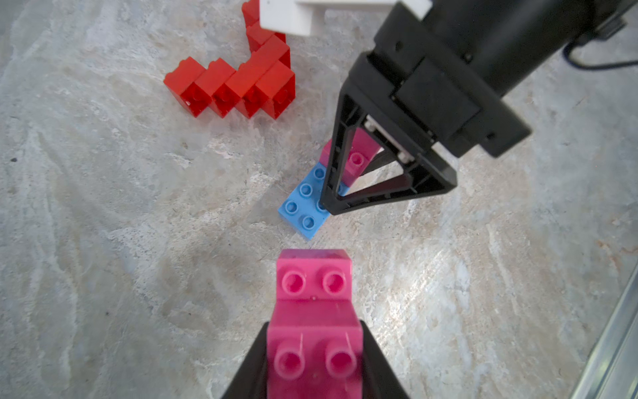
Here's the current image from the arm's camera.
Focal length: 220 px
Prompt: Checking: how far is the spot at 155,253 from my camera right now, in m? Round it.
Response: 0.19

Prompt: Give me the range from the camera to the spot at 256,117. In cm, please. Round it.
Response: 22

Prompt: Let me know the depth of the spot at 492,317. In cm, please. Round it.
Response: 20

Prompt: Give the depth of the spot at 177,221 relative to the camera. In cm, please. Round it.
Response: 19

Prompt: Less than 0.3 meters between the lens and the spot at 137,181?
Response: Yep

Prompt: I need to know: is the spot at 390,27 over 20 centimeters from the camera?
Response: Nope

